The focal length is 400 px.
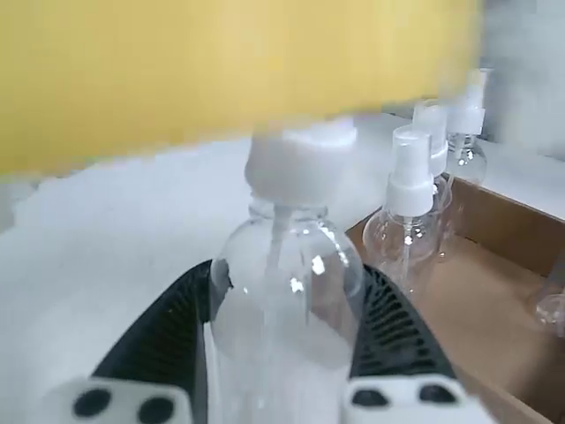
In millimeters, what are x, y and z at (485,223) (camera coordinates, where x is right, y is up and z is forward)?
(161, -9, 328)

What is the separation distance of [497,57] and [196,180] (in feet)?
1.186

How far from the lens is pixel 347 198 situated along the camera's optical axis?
449mm

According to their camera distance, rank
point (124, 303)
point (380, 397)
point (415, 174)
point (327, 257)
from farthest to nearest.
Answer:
point (124, 303)
point (415, 174)
point (327, 257)
point (380, 397)

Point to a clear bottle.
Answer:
(287, 309)

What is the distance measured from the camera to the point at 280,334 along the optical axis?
0.109 meters

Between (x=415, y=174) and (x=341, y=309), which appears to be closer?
(x=341, y=309)

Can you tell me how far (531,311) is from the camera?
0.296 metres

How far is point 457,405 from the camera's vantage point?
72 millimetres

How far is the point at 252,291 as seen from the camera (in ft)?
0.347

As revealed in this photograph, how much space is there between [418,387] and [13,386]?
28.5 cm

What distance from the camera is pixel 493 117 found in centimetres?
47.3

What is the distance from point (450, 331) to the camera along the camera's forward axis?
29.4cm

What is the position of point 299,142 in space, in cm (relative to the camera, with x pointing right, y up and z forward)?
(0.2, 1.5, 8.4)

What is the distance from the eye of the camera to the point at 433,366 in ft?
0.273

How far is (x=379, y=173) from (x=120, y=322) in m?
0.321

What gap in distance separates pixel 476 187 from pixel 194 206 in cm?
27.3

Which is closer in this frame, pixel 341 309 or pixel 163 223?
pixel 341 309
